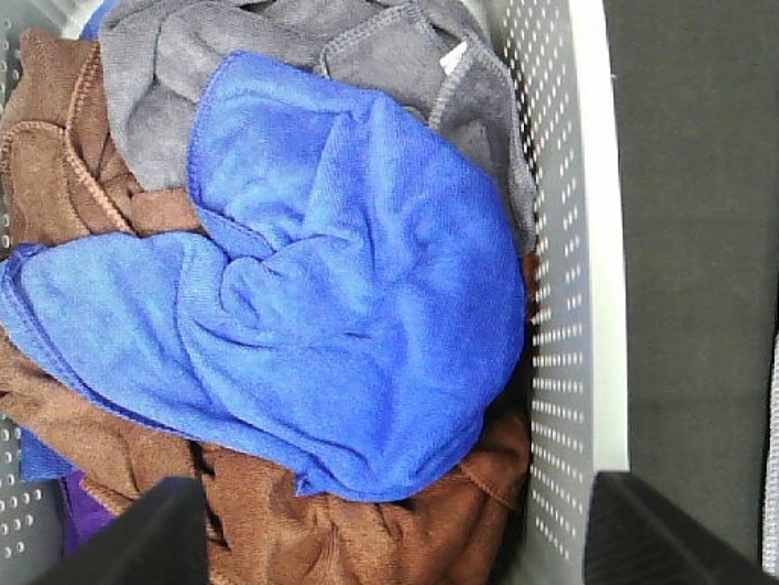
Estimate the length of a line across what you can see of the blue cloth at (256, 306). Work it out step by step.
Physical size ≈ 17.0 cm
Endpoints: (199, 439), (352, 87)
Size in the image = √((352 − 199)² + (439 − 87)²) = 384 px
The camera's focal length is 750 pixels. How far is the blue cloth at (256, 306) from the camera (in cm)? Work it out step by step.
Depth = focal length × physical size ÷ size in the image = 750 × 17.0 ÷ 384 = 33.2 cm
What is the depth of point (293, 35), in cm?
34.2
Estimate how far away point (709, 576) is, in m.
0.09
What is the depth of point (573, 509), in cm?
26.6
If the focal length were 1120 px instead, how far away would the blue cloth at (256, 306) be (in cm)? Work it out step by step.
Depth = focal length × physical size ÷ size in the image = 1120 × 17.0 ÷ 384 = 49.6 cm
